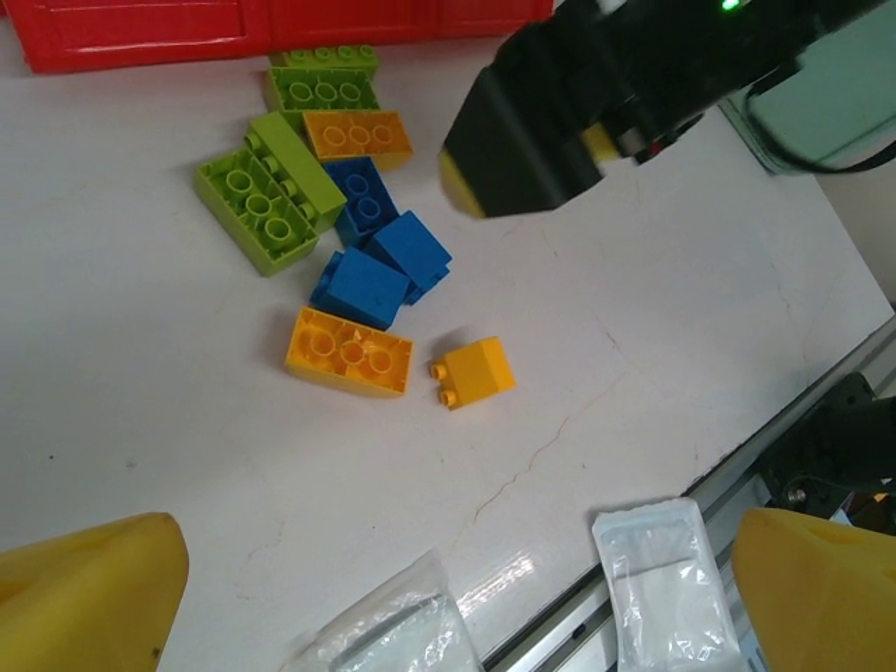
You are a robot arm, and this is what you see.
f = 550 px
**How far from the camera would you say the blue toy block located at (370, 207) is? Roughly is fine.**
About 32 centimeters

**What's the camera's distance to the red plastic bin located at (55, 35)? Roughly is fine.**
About 25 centimeters

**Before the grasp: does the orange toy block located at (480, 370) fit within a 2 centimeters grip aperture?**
No

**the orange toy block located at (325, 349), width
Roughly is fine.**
About 3 centimeters

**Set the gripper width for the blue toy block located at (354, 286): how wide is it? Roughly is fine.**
About 4 centimeters

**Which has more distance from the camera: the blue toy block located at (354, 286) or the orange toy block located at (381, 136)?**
The orange toy block

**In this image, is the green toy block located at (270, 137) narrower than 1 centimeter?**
No

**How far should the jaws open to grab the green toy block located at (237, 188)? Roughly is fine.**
About 4 centimeters

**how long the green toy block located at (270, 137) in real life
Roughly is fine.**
About 7 centimeters

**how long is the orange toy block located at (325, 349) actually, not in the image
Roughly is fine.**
About 6 centimeters

